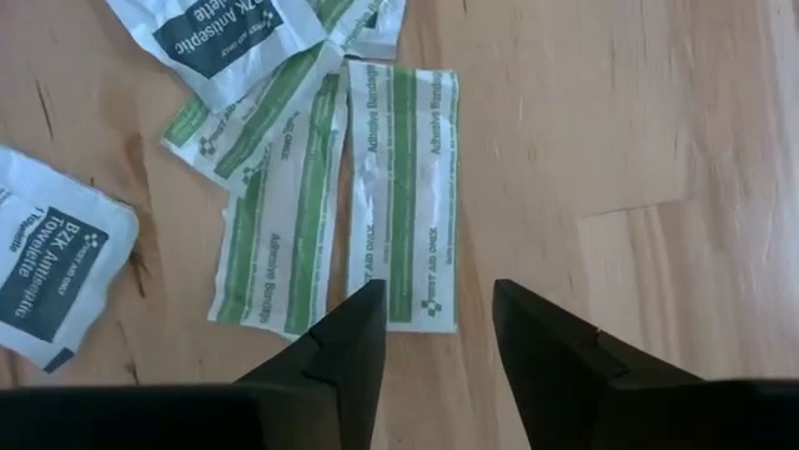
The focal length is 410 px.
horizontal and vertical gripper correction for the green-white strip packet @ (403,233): 12 millimetres left, 9 millimetres up
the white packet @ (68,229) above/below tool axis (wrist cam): 12 millimetres up
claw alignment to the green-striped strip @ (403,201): 12 millimetres left, 18 millimetres up
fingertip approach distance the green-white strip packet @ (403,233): 22 millimetres
